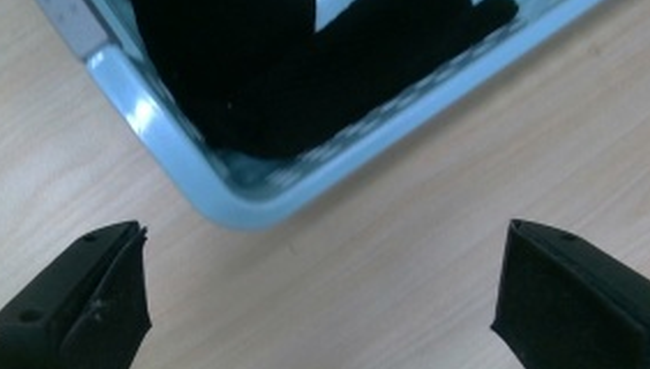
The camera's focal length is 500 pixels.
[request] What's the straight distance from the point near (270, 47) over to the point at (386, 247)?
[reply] 10.4cm
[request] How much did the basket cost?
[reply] Can't tell from the photo.
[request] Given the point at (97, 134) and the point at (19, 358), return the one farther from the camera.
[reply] The point at (97, 134)
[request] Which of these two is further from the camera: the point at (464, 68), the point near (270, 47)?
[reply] The point near (270, 47)
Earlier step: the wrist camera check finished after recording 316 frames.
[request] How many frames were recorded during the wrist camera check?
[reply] The wrist camera check recorded 316 frames.
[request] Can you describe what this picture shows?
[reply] A light blue plastic basket holding dark, soft-looking items sits on a pale wood-grain surface, with two black gripper fingers at the bottom corners of the view.
